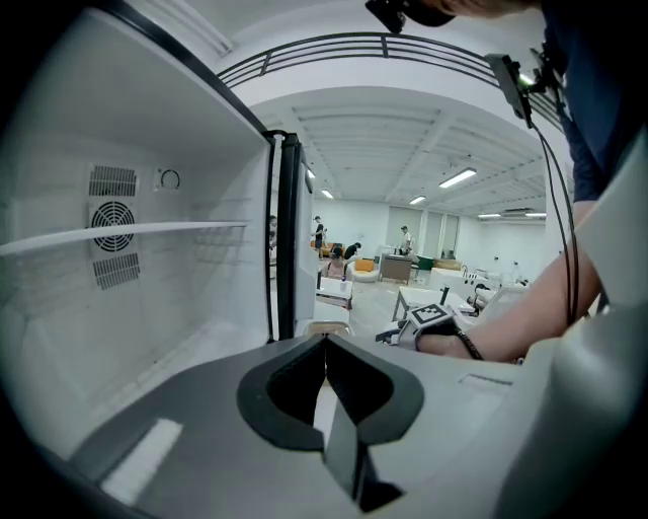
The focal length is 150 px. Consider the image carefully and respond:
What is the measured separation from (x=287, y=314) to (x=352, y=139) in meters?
2.93

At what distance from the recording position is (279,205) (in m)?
0.27

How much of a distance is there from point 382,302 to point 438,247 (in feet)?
9.80

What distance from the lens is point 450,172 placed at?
249.2cm

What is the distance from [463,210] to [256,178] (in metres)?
5.57

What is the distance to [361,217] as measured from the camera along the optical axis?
426.5 centimetres

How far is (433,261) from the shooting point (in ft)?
12.70

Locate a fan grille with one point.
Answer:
(110, 219)

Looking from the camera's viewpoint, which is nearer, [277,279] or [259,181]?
[259,181]

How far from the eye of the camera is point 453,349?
16.2cm

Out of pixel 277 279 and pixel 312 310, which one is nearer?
pixel 277 279

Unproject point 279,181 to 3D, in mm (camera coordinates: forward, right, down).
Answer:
(265, -84, -145)

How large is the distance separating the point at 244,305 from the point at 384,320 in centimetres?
231.0

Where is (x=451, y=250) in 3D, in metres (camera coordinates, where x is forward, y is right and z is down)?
(3.974, 3.965, -0.245)

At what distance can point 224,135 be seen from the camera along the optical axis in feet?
0.59

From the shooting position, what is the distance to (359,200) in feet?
13.82

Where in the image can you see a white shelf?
[140, 229]

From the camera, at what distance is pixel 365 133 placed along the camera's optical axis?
1.97m
